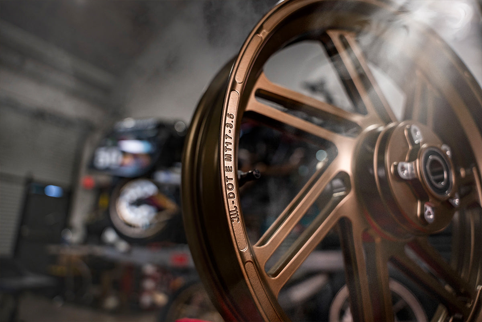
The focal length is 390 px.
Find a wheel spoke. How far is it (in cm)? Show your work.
Location: (291, 222)
Endpoints: (268, 279), (338, 165)
Size in the image = √((338 − 268)² + (279 − 165)²) = 134 px
Actual size ≈ 15.4 cm
Distance from the camera = focal length × actual size ÷ size in the image = 390 × 15.4 ÷ 134 = 44.8 cm
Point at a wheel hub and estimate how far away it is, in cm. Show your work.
Location: (405, 180)
Endpoints: (392, 123), (419, 234)
Size in the image = √((419 − 392)² + (234 − 123)²) = 114 px
Actual size ≈ 14.1 cm
Distance from the camera = focal length × actual size ÷ size in the image = 390 × 14.1 ÷ 114 = 48.2 cm
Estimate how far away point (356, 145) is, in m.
0.505
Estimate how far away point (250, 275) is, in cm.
35.6
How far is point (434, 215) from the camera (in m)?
0.481
